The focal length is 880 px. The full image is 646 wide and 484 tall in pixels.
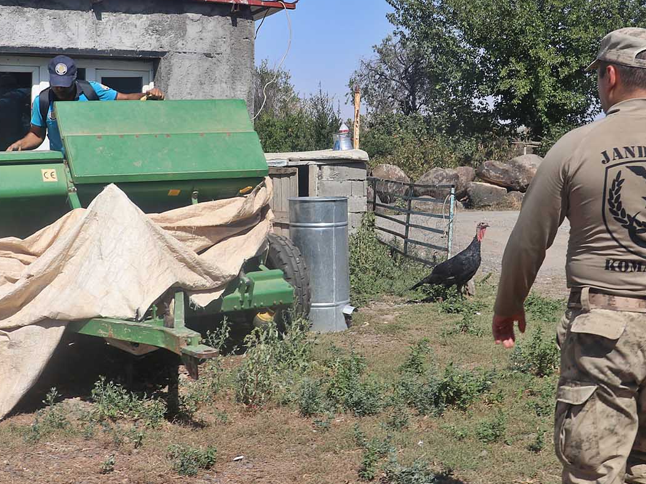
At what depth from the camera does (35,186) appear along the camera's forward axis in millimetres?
6224

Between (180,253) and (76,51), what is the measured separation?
3583 millimetres

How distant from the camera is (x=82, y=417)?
546 cm

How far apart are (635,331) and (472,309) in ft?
18.4

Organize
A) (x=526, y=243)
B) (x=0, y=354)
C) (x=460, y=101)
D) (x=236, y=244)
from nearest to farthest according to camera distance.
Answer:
(x=526, y=243)
(x=0, y=354)
(x=236, y=244)
(x=460, y=101)

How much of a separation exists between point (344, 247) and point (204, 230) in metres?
1.89

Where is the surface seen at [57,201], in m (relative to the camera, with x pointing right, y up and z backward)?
(-1.98, 0.31, -6.44)

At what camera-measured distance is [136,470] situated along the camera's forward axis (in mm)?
4728

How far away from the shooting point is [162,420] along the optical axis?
217 inches

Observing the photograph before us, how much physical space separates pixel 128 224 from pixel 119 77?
370cm

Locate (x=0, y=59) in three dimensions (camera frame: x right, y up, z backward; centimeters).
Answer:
(-319, 180, -849)

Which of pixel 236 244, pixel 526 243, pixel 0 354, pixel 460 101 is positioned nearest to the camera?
pixel 526 243

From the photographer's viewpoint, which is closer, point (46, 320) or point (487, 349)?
point (46, 320)

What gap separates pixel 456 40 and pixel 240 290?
1150 inches

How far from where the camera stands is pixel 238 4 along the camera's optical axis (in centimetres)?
926

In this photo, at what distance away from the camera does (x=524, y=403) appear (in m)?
5.88

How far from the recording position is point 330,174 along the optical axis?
11667mm

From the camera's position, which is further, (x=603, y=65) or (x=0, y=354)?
(x=0, y=354)

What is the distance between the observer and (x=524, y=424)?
5.48 metres

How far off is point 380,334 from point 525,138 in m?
25.2

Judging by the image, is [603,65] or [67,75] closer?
[603,65]

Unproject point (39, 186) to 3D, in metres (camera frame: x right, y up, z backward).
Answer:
(-2.05, 0.40, -6.23)

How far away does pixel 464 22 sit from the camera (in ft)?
108
